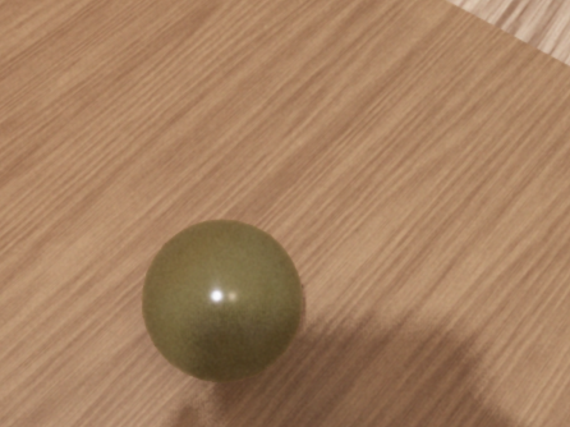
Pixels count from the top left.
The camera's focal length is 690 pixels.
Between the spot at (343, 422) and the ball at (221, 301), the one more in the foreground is the ball at (221, 301).
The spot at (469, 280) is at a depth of 0.22m.
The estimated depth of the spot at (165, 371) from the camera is 0.21m.
